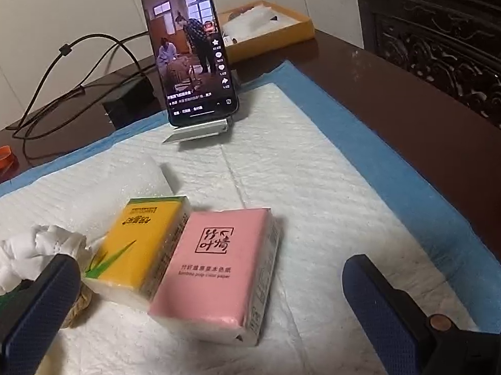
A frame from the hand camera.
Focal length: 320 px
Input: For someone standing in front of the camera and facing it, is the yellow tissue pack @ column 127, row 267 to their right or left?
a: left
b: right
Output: b
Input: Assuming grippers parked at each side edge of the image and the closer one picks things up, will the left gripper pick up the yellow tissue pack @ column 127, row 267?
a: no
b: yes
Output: b
